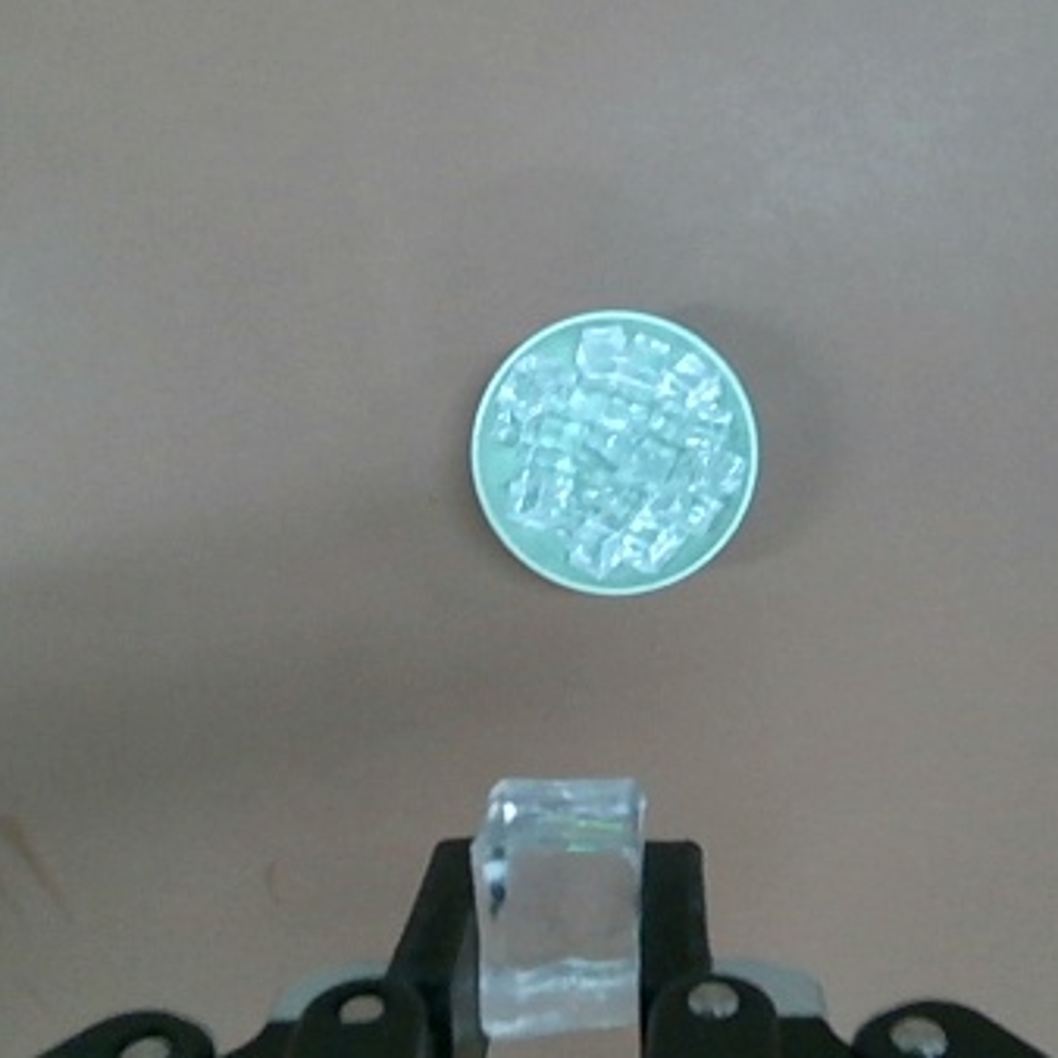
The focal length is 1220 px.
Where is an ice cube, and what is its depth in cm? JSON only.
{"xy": [564, 946], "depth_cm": 14.7}
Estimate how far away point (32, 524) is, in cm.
63.1
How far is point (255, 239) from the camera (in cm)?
60.8
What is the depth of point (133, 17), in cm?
59.2
